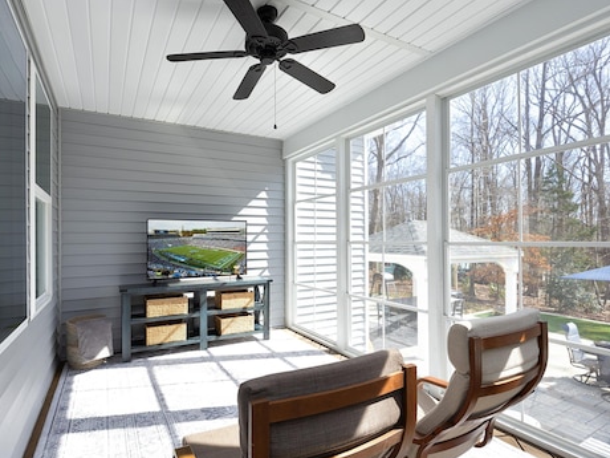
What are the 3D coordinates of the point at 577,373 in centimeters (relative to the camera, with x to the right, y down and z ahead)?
(165, 89, 231)

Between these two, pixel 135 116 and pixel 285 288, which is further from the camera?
pixel 285 288

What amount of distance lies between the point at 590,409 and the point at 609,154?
1.50 m

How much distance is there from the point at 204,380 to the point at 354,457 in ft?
8.56

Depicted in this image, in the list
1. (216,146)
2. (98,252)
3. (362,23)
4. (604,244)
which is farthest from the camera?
(216,146)

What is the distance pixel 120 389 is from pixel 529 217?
3509mm

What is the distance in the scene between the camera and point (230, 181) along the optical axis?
4.85 metres

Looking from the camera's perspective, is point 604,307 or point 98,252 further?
point 98,252

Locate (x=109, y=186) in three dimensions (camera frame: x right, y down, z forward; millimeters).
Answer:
(-2348, -504, 4081)

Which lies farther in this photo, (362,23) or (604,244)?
(362,23)

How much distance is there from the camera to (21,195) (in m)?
1.98

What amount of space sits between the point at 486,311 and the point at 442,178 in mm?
1103

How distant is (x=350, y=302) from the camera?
414cm

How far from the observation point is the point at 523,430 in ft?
8.23

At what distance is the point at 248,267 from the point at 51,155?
269 centimetres

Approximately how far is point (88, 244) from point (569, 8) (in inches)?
182

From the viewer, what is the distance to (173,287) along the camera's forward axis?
391cm

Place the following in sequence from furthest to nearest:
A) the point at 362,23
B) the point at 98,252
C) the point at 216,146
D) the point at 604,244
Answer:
1. the point at 216,146
2. the point at 98,252
3. the point at 362,23
4. the point at 604,244

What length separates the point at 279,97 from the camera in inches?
148

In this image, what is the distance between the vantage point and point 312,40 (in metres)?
2.11

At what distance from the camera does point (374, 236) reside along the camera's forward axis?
3.84 metres

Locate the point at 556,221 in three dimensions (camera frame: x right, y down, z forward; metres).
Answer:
(1.57, -0.05, 2.39)

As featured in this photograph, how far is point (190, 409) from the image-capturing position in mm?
2689
